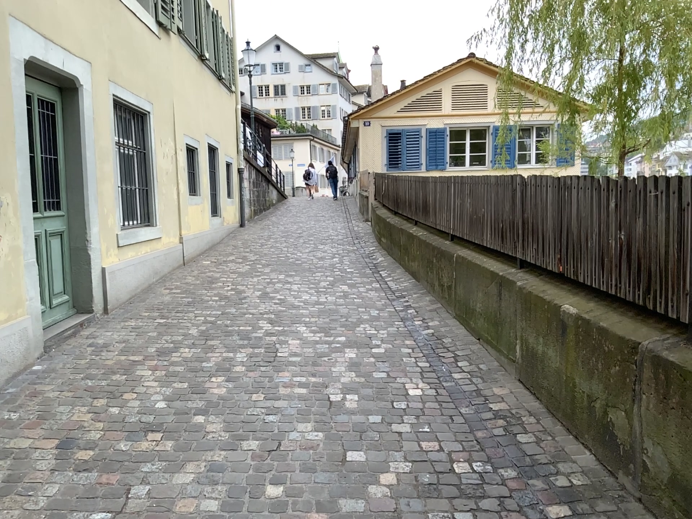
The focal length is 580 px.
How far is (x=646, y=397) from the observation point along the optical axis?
237 cm

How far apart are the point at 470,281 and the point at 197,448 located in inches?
111

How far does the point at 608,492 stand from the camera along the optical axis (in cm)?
253

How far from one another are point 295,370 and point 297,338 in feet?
2.56

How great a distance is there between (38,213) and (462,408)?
3476 millimetres

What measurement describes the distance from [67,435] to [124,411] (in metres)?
0.37

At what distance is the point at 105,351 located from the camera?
4359 millimetres

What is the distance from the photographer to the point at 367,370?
4094 millimetres

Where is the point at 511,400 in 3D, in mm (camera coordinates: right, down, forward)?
(1043, 857, 3516)

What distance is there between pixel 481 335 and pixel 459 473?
1.98 metres

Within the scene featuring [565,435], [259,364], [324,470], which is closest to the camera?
[324,470]

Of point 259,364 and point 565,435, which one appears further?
point 259,364

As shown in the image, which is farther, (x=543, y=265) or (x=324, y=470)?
(x=543, y=265)

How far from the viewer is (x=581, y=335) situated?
291 cm

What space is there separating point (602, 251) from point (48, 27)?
4.63m

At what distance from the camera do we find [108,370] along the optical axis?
3.95 metres

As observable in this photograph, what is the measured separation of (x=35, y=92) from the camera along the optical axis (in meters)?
4.55

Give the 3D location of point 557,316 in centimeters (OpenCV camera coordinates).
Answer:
(120, 31, 319)

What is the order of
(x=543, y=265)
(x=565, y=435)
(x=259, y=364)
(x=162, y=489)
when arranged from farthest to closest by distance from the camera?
(x=259, y=364) > (x=543, y=265) > (x=565, y=435) > (x=162, y=489)

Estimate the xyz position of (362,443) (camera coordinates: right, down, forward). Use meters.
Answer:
(0.11, 0.96, 3.01)

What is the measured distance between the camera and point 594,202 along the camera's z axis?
2.92 meters

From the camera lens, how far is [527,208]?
380 cm

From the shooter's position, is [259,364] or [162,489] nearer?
[162,489]
